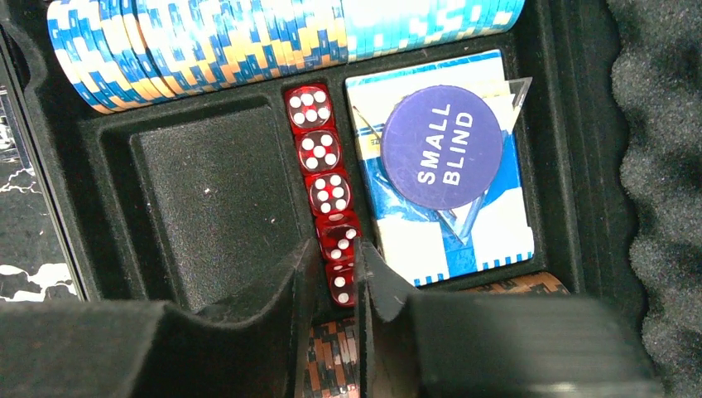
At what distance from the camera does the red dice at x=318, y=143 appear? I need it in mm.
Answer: 145
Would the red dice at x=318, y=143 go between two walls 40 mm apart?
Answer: yes
